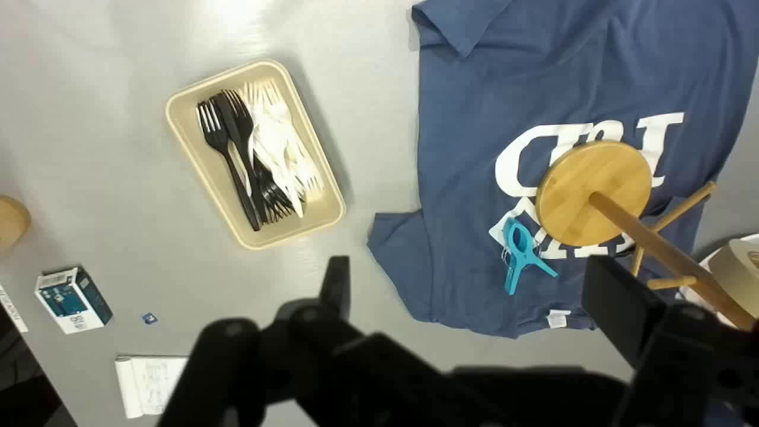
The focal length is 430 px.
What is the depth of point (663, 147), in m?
0.626
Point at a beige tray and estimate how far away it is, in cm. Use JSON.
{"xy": [325, 209], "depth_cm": 60.1}
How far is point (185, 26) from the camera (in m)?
0.512
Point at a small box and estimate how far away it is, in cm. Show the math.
Location: (67, 292)
Opposite edges: (54, 272), (91, 328)
Span in the image = √((91 - 54)² + (328 - 272)²) = 67 px
Physical span ≈ 10.2 cm
Depth = focal length × physical span / span in the image = 430 × 10.2 / 67 = 65.5 cm
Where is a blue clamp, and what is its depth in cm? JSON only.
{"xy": [520, 249], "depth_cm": 67.4}
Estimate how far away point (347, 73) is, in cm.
54.7
